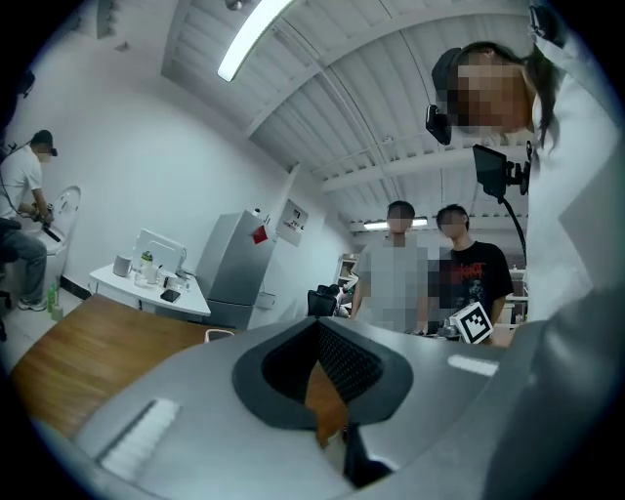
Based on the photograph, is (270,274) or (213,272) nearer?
(213,272)

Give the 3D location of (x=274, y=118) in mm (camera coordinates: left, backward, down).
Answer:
(559, -1650, -1806)

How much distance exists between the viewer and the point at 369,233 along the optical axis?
13.755 ft

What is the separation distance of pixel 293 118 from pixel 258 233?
1652 millimetres

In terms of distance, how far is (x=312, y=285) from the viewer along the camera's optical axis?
266.2 cm

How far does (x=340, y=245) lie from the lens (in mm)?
3704

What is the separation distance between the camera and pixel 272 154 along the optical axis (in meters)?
2.200

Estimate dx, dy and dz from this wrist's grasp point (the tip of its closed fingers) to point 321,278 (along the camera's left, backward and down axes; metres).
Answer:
(-0.147, -3.007, 0.645)

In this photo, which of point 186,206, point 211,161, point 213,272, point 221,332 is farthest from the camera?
point 211,161

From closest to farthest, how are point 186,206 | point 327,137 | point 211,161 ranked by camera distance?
point 186,206 < point 211,161 < point 327,137

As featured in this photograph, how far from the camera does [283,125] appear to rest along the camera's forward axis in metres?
1.745

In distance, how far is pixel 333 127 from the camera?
5.360 ft

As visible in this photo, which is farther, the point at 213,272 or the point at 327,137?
the point at 327,137

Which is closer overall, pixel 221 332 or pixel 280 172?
pixel 221 332

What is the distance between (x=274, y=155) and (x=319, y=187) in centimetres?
101.1

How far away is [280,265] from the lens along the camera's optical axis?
2.100 metres

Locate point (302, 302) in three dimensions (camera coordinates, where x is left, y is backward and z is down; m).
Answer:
(0.213, -2.441, 0.966)

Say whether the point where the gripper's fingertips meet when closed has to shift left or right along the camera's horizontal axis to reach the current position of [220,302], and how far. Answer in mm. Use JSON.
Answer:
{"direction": "left", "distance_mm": 839}

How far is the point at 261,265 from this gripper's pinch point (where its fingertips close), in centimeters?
150.4

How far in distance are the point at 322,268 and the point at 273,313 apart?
1.480 metres

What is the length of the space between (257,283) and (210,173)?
148.6 centimetres

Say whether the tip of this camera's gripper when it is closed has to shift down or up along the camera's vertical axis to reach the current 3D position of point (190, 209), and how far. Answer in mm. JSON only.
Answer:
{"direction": "up", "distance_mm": 479}

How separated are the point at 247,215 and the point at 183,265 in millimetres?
965

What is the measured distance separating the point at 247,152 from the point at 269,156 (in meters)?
0.380

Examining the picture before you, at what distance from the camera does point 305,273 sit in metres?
2.488

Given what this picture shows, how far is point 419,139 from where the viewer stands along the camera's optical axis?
4.460 feet

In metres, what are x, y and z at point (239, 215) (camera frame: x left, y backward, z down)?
(0.692, -1.260, -0.289)
